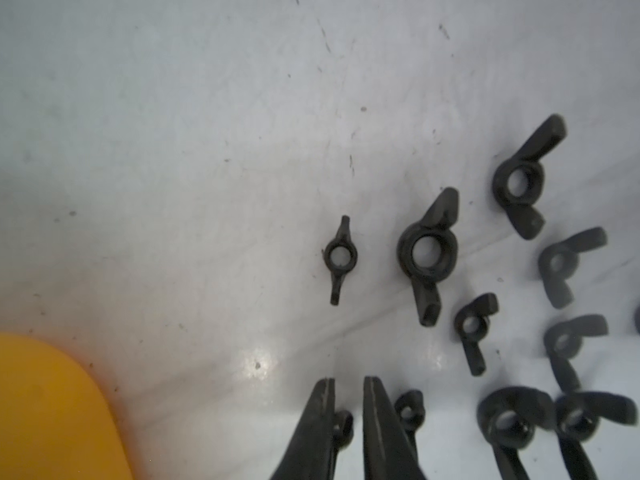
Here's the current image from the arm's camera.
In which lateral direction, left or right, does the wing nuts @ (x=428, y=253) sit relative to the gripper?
Right
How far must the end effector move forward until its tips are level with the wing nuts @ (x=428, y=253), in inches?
0.9 inches
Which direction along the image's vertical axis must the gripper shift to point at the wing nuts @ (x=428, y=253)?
Up
